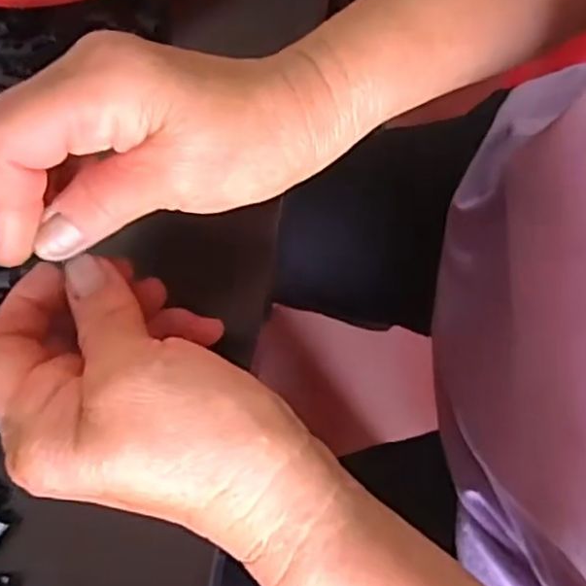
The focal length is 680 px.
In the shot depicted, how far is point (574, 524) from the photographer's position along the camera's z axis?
0.276m

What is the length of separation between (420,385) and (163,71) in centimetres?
90.5

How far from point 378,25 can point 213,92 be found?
0.081 metres

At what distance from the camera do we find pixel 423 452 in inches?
22.81

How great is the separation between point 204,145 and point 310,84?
51mm

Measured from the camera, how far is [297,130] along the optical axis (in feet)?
0.775

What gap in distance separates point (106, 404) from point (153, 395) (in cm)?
1.4

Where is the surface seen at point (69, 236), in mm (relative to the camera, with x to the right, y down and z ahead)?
(-80, -22, 247)

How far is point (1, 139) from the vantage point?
0.216 metres

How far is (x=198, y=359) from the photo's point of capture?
235 mm

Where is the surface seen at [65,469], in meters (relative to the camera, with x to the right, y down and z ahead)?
(-0.068, 0.051, 0.220)

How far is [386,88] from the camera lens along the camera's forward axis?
25.7cm

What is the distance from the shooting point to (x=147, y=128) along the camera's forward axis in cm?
21.4

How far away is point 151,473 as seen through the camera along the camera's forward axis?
222mm

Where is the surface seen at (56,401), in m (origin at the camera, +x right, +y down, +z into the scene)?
(-0.074, 0.032, 0.226)

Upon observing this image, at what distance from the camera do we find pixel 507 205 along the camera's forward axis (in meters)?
0.386
